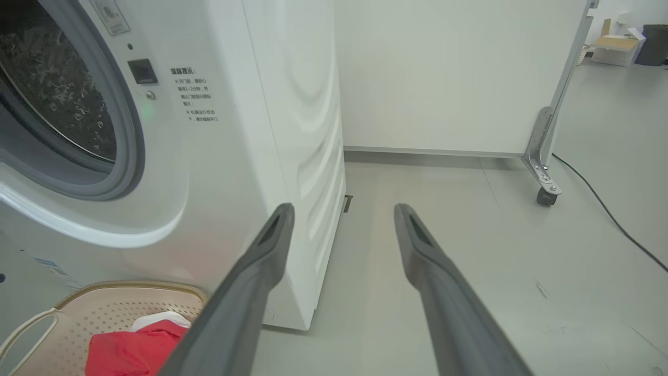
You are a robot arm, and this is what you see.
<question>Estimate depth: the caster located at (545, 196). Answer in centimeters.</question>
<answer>around 66.9 cm</answer>
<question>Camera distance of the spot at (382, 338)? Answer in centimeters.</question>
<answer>around 46.2 cm</answer>
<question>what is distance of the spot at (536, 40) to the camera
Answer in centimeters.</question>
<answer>around 59.9 cm</answer>
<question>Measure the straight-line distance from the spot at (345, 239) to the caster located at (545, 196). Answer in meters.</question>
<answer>around 0.558 m</answer>
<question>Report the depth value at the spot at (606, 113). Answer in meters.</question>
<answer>around 1.155 m</answer>
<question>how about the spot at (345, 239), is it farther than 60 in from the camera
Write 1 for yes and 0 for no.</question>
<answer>0</answer>
